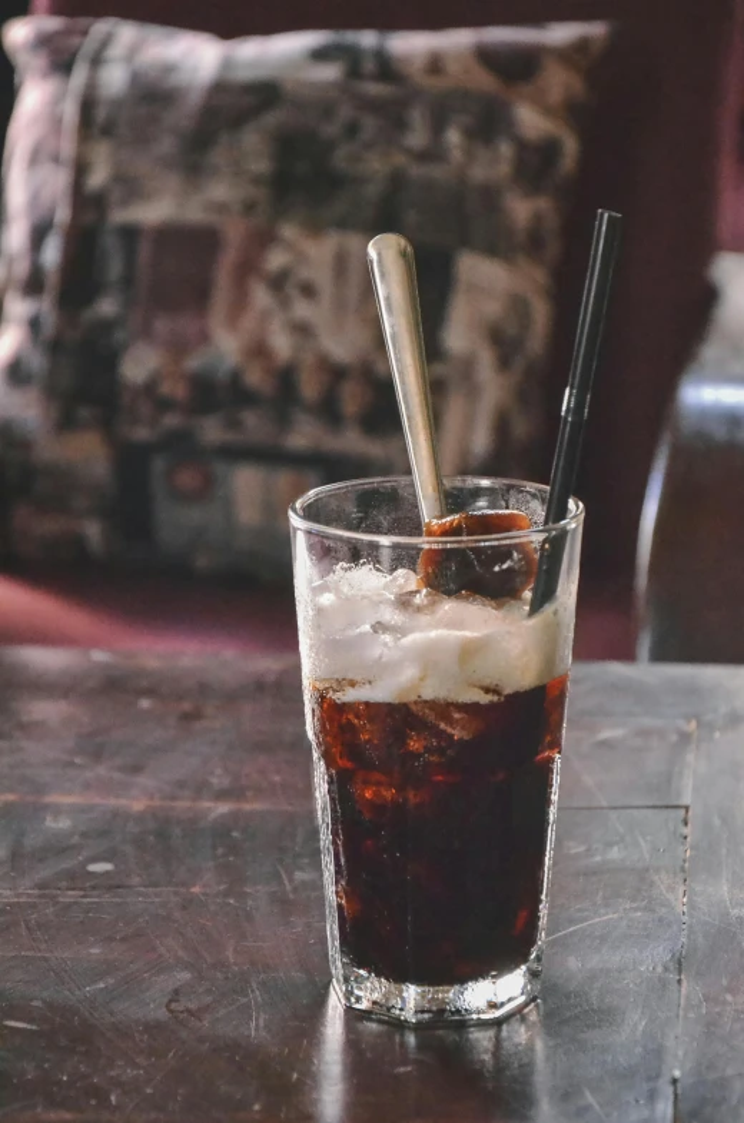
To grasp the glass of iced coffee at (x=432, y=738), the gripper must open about 3 inches.
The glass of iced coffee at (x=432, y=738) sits 25 inches from the camera.
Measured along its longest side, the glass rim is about 3 inches.
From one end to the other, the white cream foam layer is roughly 3 inches.
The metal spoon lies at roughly 26 inches from the camera.
